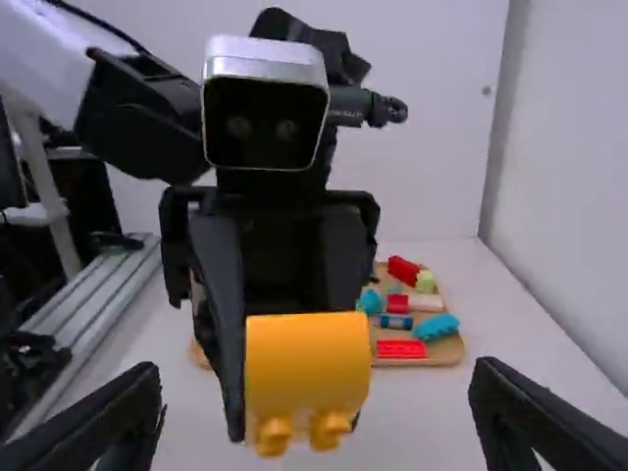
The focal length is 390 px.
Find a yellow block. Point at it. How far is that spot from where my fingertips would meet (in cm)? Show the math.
Where the fingertips would meet: at (318, 381), depth ≈ 9.5 cm
Yellow block: at (308, 360), depth ≈ 9.8 cm
Ahead = object depth - fingertip depth = 9.8 - 9.5 = 0.3 cm
Right of the fingertips ≈ -0.2 cm
Down from the fingertips ≈ -0.4 cm
Distance = √(ahead² + right² + down²) = √(0.3² + (-0.2)² + (-0.4)²) = 0.5 cm
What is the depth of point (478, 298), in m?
0.641
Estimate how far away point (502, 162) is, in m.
0.767
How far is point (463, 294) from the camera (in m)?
0.651
